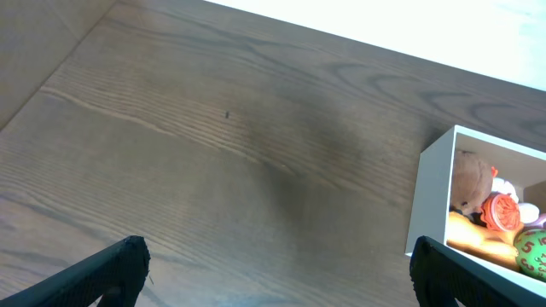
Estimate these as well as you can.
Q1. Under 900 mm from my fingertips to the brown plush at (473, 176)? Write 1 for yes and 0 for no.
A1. 1

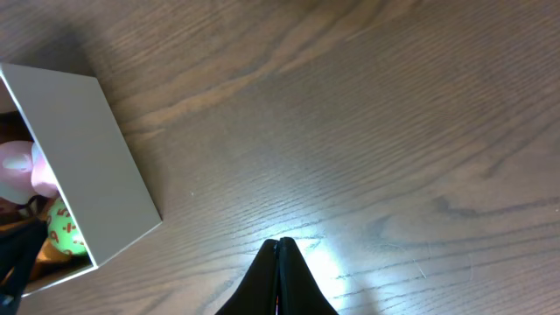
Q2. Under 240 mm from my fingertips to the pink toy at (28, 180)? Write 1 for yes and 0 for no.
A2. 0

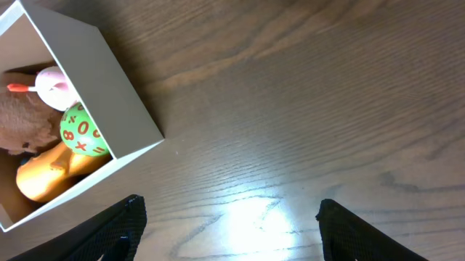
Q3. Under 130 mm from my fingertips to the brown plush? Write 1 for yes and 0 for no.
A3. 0

